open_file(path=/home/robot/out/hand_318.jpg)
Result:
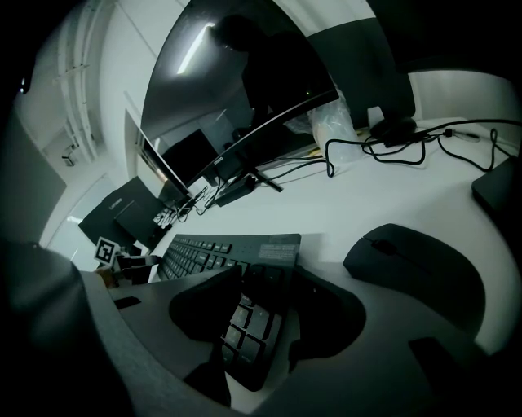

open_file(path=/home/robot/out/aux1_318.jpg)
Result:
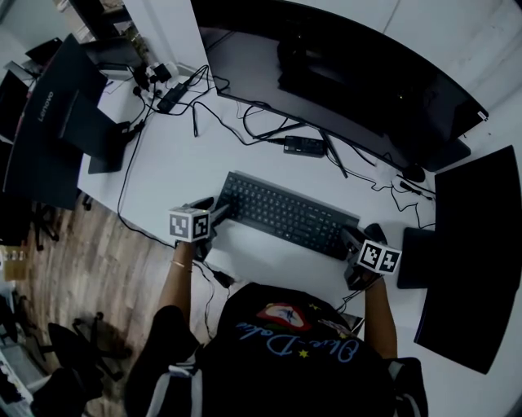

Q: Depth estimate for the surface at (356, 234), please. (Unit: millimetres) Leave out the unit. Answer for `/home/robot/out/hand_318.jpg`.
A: 105
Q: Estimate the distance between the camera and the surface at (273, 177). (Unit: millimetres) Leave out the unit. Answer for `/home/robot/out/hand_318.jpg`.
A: 299
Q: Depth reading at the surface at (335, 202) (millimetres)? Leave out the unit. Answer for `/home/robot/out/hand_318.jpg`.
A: 147
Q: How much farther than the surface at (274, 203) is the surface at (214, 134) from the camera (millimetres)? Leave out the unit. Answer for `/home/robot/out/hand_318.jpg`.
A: 42
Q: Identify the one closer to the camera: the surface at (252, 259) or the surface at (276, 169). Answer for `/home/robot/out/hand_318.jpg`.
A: surface at (252, 259)
